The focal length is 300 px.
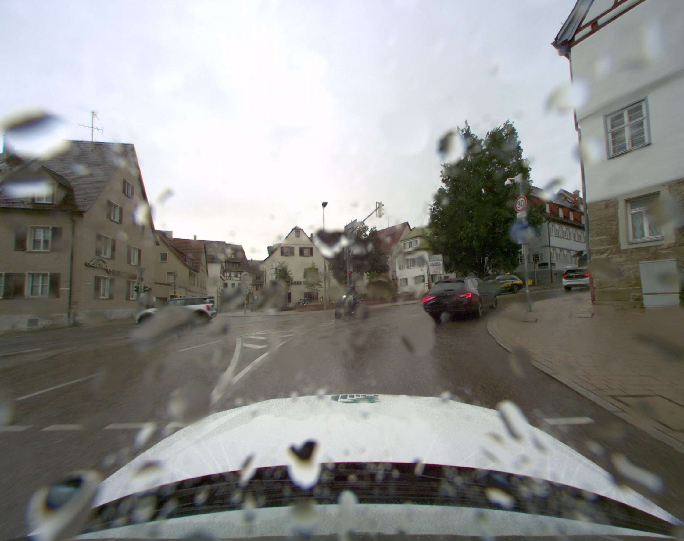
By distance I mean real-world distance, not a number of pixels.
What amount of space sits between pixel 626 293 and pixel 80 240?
30432 mm

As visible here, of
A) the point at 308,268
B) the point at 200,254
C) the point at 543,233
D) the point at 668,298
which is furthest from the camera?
the point at 200,254

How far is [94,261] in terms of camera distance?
22719mm

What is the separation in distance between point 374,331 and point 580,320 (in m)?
5.70

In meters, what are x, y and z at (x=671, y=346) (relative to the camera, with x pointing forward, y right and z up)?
(5.04, 5.89, -1.34)

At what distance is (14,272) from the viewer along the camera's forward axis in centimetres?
2064

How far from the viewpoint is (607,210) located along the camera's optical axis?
10.2 metres

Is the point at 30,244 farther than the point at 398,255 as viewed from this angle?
No

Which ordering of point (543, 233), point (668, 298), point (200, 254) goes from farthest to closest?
point (200, 254), point (543, 233), point (668, 298)

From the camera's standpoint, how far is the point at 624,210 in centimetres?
978

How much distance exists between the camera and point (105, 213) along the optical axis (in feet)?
79.7

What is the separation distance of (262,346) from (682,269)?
40.8ft

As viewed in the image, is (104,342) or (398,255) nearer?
(104,342)

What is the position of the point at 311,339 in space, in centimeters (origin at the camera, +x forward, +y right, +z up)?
(810, -82, -188)

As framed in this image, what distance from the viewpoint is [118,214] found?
2588 centimetres

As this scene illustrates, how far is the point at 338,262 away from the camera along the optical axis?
26.5m

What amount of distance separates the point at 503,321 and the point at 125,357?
1005 cm

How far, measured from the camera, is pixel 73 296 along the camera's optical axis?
20921 millimetres

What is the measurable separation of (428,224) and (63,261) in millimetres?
32784

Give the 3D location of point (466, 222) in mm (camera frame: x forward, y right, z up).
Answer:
(29101, 12430, 4670)

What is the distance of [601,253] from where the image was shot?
10.3 metres

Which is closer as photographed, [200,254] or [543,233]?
[543,233]

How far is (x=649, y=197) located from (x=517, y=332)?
7320 mm
